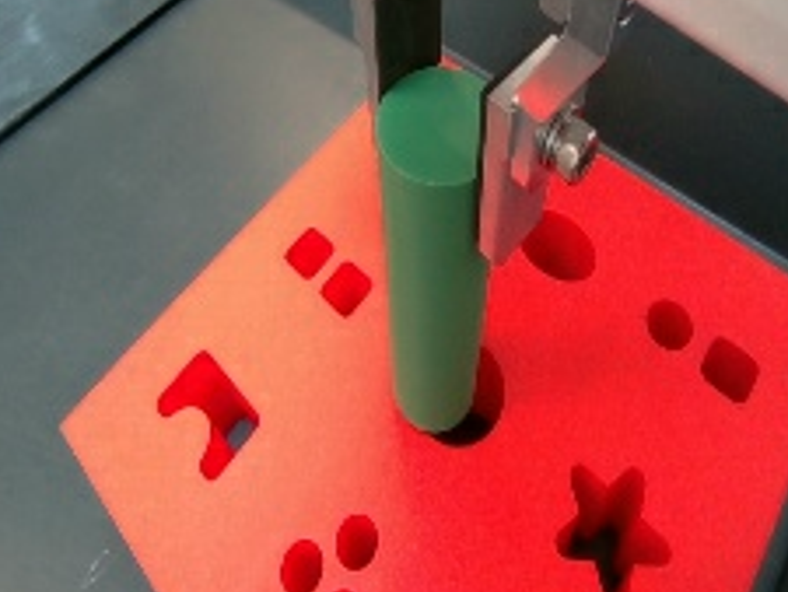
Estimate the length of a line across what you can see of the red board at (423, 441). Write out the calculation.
Real size ~ 24.7 cm
Edge pixels: (145, 335), (756, 569)
Size in the image = sqrt((756 - 145)**2 + (569 - 335)**2) = 654 px
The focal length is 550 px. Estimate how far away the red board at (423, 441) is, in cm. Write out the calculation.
Distance = focal length * real size / size in the image = 550 * 24.7 / 654 = 20.8 cm
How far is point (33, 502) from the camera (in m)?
0.264
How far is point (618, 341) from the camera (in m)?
0.220
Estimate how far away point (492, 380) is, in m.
0.228
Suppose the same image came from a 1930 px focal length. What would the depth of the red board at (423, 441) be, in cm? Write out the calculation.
Distance = focal length * real size / size in the image = 1930 * 24.7 / 654 = 72.9 cm
